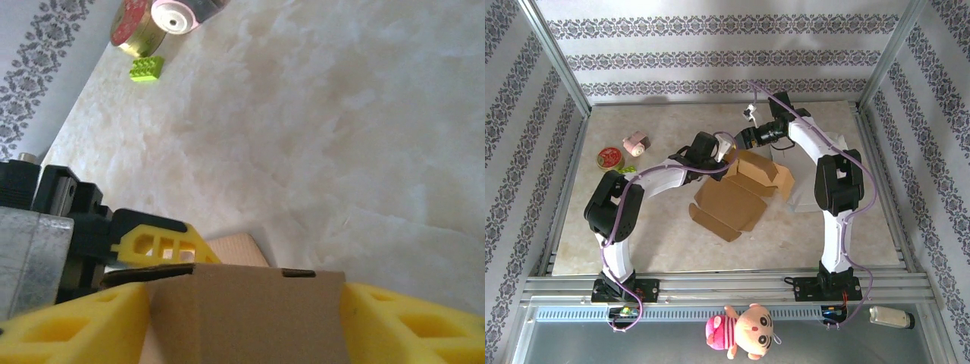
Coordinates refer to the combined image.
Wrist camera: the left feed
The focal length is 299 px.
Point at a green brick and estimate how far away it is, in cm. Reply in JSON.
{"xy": [145, 68], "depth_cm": 42.4}
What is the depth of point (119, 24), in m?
0.45
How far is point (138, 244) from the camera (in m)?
0.15
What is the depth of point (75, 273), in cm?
14.2
